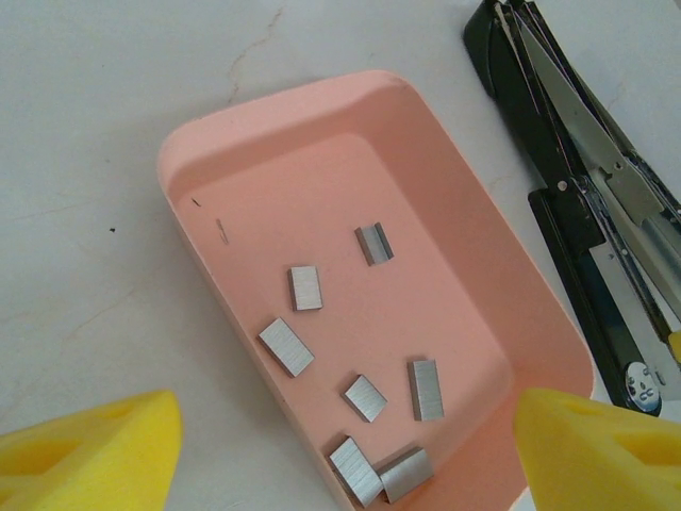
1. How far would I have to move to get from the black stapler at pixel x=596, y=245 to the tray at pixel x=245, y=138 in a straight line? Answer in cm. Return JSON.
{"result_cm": 21.0}
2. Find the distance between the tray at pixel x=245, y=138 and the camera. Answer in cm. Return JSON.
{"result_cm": 17.5}
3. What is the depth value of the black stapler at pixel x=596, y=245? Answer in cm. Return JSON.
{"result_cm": 24.8}
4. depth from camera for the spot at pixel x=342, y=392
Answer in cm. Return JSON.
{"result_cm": 18.4}
